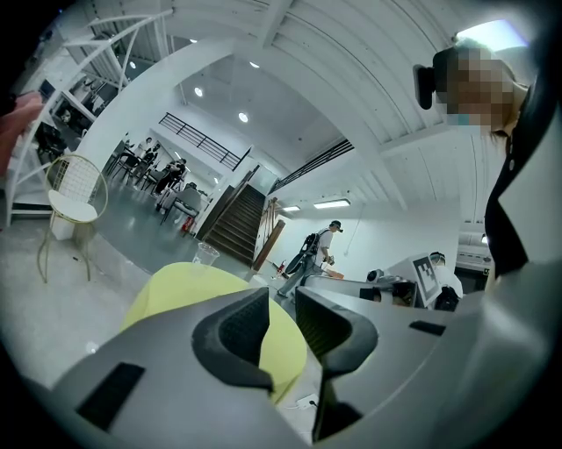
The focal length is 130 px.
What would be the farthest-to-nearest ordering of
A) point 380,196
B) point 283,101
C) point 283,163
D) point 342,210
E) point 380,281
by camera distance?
point 283,163 → point 283,101 → point 342,210 → point 380,196 → point 380,281

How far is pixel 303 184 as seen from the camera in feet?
10.816

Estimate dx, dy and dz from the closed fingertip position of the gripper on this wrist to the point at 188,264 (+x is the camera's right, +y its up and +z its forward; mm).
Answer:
(-412, -127, 392)

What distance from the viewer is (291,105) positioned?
167.71 inches

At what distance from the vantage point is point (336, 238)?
306.7cm

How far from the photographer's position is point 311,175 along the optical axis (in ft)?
10.093

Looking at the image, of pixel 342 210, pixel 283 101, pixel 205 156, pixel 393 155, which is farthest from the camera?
pixel 205 156

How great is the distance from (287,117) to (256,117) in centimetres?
159.0

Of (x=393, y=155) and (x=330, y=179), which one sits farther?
(x=330, y=179)

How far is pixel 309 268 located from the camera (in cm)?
213.7

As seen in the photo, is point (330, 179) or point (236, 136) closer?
point (330, 179)

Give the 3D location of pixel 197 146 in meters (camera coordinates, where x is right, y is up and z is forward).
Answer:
(-4.096, 3.792, 5.380)

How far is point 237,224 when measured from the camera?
369.3cm

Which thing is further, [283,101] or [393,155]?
[283,101]

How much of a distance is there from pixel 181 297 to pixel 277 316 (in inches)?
16.34

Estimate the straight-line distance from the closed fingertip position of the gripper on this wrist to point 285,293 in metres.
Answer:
2.425

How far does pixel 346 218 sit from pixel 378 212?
0.816 m

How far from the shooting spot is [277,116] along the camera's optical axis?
4921 millimetres

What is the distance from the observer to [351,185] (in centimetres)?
259.3

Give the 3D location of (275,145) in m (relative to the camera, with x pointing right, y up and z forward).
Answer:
(-0.266, 4.157, 6.413)

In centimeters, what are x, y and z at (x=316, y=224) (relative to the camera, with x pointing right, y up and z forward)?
(112.9, -1.6, 405.2)

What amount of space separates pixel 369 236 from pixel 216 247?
3140mm

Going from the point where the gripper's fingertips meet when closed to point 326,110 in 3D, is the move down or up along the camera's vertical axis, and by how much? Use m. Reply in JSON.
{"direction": "up", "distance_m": 1.425}

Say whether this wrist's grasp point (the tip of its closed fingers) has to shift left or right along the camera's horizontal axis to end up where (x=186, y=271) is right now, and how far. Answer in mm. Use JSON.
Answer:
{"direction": "left", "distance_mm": 379}

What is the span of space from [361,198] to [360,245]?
44.02 inches

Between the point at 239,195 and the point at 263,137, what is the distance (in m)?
3.720

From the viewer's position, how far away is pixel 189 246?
6.087ft
